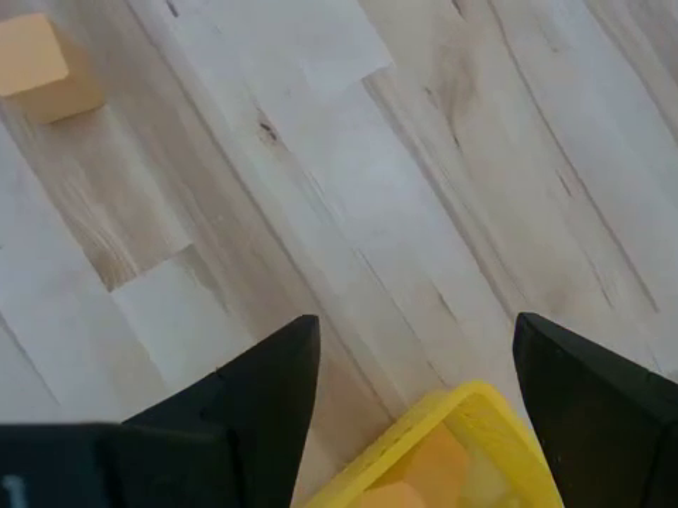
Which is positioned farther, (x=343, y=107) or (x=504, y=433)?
(x=343, y=107)

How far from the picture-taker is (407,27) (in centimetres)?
23.1

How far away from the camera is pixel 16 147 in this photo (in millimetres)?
221

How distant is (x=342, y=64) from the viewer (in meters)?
0.229

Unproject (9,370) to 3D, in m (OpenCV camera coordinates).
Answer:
(-0.146, 0.052, 0.213)

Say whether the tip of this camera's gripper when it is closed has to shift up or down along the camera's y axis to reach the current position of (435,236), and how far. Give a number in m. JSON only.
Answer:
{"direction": "up", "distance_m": 0.028}

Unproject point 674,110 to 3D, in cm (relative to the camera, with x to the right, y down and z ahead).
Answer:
(18.3, -7.8, 23.2)

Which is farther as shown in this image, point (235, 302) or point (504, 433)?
point (235, 302)

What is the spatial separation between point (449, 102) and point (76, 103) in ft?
0.571

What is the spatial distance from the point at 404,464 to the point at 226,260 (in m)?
0.122

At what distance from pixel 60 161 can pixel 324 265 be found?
131mm

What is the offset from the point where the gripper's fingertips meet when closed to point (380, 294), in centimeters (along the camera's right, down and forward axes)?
(0.1, 0.0, 11.3)

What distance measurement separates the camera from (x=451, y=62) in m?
0.231

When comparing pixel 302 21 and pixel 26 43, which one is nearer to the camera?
pixel 26 43

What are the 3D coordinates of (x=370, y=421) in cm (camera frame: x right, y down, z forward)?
(1.6, 8.0, 21.5)

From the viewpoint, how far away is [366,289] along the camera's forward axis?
0.220m

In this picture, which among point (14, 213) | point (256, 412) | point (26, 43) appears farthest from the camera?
point (14, 213)

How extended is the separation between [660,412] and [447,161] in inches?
7.20

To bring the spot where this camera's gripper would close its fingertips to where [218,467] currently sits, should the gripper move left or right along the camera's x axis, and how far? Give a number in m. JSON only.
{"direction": "left", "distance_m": 0.034}

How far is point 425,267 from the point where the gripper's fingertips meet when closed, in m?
0.117

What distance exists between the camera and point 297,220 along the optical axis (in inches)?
8.74

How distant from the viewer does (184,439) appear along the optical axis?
48 millimetres

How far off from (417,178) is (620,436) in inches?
6.88

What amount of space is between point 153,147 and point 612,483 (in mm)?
221

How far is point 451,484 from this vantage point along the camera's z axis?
198 mm

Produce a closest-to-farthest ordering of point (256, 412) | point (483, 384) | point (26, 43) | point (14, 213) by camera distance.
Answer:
point (256, 412) < point (483, 384) < point (26, 43) < point (14, 213)

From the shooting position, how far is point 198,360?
216 millimetres
